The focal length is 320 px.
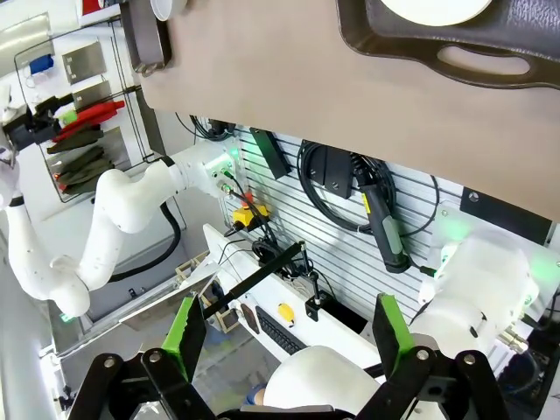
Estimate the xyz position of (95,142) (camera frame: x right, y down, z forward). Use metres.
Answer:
(-2.634, -1.045, 3.818)

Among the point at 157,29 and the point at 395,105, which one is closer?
the point at 395,105

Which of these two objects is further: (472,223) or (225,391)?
(225,391)

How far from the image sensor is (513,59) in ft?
0.618

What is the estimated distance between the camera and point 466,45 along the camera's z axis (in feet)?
0.701

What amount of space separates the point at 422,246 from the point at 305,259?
297mm

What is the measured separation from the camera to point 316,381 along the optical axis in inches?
10.32

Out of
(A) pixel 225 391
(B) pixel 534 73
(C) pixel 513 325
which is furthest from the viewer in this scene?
(A) pixel 225 391

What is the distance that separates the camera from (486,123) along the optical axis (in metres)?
0.240

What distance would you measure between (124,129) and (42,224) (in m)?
1.889

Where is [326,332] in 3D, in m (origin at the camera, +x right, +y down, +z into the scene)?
(0.117, 0.320, 0.833)

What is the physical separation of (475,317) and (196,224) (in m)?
4.684

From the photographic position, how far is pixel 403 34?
0.256 m

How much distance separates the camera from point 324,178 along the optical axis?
2.150 ft

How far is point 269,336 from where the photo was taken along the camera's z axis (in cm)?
120.2

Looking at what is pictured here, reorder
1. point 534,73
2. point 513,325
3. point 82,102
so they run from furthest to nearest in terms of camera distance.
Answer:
point 82,102 > point 513,325 > point 534,73

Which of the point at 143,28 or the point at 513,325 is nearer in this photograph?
the point at 513,325

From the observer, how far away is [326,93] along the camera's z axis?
37.2cm

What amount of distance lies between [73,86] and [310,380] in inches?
186.79

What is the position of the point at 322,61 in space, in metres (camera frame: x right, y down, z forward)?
(0.046, -0.188, 0.353)

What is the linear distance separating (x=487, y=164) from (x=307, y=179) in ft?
1.530

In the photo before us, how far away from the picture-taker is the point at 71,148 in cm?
349.7

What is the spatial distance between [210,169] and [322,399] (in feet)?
2.499
